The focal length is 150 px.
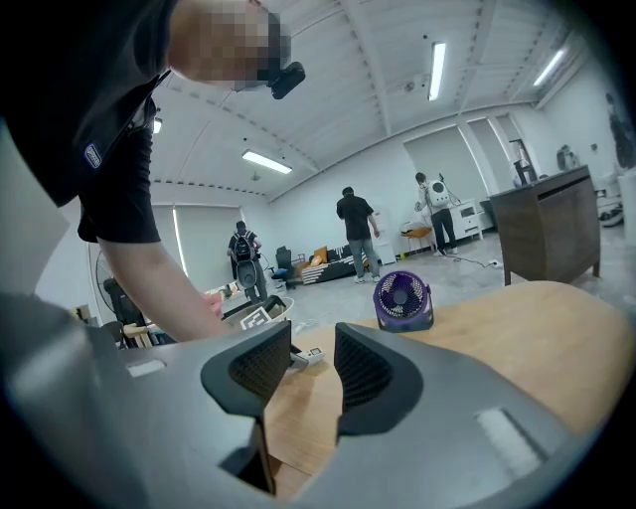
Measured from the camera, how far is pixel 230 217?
353.8 cm

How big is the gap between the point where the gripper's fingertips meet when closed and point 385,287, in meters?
0.377

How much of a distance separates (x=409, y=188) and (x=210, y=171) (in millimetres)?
4164

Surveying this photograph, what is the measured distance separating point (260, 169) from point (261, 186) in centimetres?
83.9

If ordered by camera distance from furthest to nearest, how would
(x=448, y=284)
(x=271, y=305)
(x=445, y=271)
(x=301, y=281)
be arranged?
1. (x=301, y=281)
2. (x=445, y=271)
3. (x=448, y=284)
4. (x=271, y=305)

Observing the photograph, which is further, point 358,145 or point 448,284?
point 358,145

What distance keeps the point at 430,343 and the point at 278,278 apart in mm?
3696

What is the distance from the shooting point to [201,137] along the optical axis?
159.5 centimetres

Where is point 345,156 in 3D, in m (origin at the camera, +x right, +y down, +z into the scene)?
(0.703, -2.207, 3.181)

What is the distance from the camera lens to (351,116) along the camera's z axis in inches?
84.84

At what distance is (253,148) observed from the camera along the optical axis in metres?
2.324

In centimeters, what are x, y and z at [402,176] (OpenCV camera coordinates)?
(192.0, -161.7, 283.8)

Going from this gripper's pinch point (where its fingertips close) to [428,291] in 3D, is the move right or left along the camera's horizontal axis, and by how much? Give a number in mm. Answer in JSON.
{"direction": "right", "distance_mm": 318}

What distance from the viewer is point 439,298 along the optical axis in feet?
3.626

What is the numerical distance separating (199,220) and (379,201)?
4.072 metres

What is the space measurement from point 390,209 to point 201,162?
3.888m

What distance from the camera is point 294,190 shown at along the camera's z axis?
413.4 centimetres

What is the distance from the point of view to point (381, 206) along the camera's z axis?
124.24 inches

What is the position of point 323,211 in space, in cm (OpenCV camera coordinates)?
(20.5, -100.8, 382.3)

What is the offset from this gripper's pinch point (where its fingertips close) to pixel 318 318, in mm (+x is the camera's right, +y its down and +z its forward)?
(41, 741, 1541)

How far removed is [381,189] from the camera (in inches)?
121.85

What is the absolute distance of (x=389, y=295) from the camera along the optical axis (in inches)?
15.90

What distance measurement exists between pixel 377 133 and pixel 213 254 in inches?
178.87

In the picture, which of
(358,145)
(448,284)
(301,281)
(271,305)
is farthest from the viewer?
(301,281)

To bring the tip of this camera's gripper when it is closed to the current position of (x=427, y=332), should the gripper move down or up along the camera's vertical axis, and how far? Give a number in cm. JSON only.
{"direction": "down", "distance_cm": 17.8}

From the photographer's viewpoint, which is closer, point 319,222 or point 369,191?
point 369,191

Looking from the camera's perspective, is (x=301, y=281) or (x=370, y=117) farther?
(x=301, y=281)
